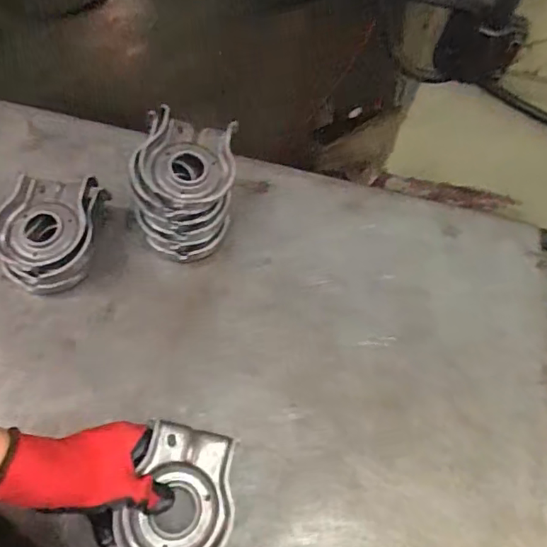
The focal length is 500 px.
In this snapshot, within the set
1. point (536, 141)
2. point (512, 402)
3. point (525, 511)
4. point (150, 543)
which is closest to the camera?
point (150, 543)

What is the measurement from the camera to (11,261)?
21.55 inches

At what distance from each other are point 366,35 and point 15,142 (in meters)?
0.517

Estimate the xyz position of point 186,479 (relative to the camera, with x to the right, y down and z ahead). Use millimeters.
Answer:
(-82, 192, 481)

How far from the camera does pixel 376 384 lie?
56.3cm

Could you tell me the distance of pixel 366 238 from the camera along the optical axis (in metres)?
0.663

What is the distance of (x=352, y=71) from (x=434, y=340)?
33.9cm

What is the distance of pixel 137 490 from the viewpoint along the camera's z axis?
1.434 feet

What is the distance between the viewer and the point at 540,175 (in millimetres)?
698

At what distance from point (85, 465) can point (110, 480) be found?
0.026 m

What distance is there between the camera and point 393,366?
0.576 meters

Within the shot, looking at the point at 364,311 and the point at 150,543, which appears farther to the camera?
the point at 364,311

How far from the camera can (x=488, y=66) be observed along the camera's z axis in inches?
19.34

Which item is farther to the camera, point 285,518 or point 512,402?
point 512,402

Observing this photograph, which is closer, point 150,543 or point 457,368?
point 150,543

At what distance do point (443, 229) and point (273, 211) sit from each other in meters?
0.230

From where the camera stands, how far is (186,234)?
583 millimetres

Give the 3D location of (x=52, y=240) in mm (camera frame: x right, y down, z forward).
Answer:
(-256, -38, 577)

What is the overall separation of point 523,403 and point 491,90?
34.9cm

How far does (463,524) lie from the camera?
49.9cm

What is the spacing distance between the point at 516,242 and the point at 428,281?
14.1 centimetres

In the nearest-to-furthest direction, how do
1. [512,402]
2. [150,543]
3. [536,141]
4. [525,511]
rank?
[150,543], [525,511], [512,402], [536,141]

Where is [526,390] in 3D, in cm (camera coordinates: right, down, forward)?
(28.3, 13.1, 57.0)
